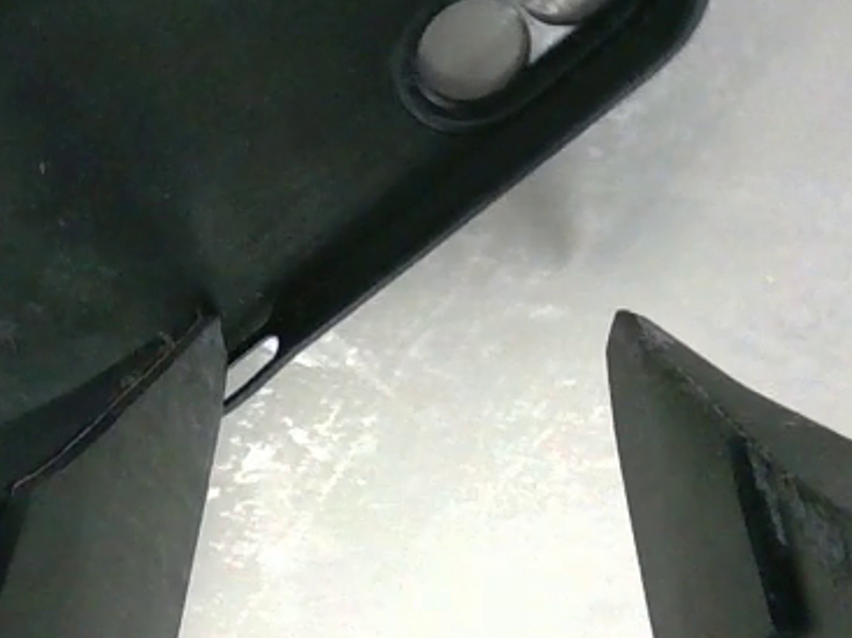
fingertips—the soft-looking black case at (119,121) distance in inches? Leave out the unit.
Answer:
2.3
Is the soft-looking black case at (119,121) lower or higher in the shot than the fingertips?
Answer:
higher
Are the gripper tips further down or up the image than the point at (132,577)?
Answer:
up
